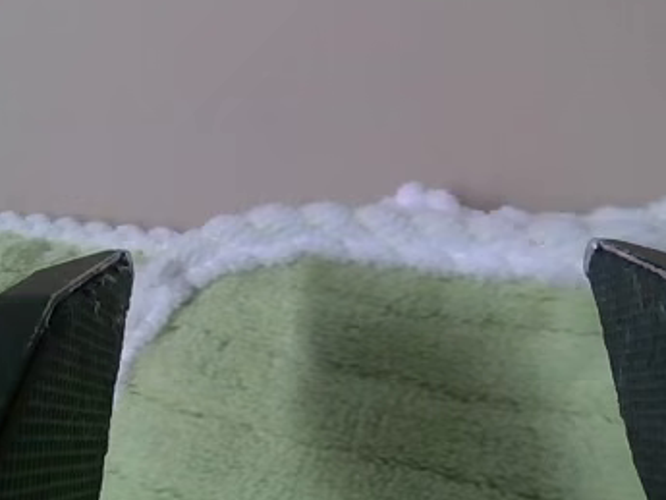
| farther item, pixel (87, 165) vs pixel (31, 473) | Pixel (87, 165). |
